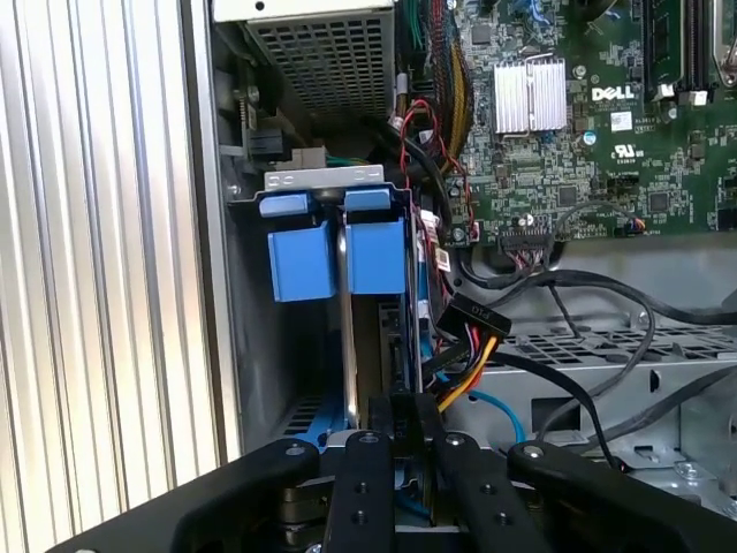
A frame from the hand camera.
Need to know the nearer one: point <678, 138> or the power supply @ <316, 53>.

The power supply @ <316, 53>

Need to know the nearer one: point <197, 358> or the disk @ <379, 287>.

The disk @ <379, 287>

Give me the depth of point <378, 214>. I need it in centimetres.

17.1cm

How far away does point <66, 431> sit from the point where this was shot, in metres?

0.355m

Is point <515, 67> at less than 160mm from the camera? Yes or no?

No

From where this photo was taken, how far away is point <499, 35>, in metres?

0.293m

